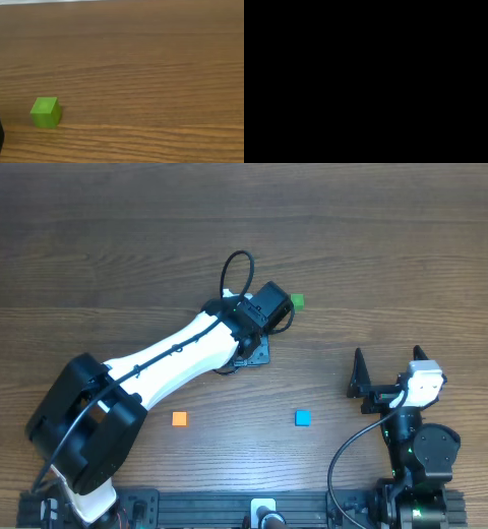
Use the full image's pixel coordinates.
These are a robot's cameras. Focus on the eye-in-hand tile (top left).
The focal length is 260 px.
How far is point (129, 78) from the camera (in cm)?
38.7
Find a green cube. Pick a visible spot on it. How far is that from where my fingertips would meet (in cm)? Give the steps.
Where the fingertips would meet: at (130, 123), depth ≈ 9.8 cm
Green cube: at (45, 113), depth ≈ 30.7 cm
Forward = object depth - fingertip depth = 30.7 - 9.8 = 20.9 cm
Right of the fingertips ≈ -9.9 cm
Down from the fingertips ≈ 5.0 cm
Straight-line distance = √(forward² + right² + down²) = √(20.9² + (-9.9)² + 5.0²) = 23.7 cm
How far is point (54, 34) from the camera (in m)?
0.518
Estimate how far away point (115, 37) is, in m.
0.488
